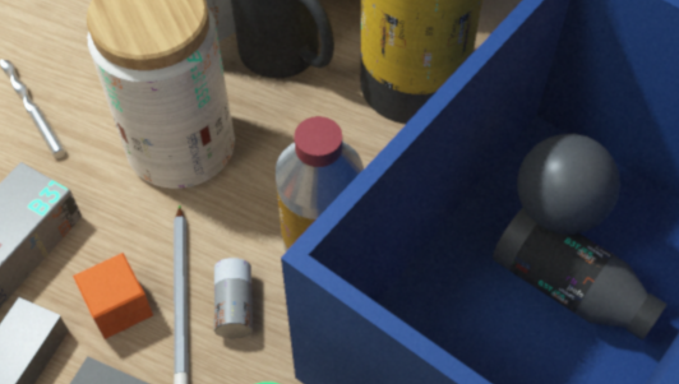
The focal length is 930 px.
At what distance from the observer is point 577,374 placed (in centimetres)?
62.8

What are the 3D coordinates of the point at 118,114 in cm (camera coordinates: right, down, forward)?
(-15.3, -5.4, 64.9)

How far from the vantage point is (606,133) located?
2.318 ft

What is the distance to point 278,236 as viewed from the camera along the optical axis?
2.267 feet

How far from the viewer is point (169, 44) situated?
59.3cm

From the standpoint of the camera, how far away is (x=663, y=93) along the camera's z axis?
2.104 ft

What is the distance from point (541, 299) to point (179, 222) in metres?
0.269

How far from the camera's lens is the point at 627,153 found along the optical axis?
2.320ft

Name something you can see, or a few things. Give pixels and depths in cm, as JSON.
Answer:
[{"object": "block", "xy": [4, 373], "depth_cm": 60.8}, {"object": "ball", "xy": [568, 184], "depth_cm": 58.7}, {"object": "bottle", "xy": [578, 276], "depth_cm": 61.9}]

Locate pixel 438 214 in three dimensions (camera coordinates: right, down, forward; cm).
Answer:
(7.1, 1.6, 66.5)

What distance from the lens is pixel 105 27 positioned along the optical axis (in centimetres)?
60.1

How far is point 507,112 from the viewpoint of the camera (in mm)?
667
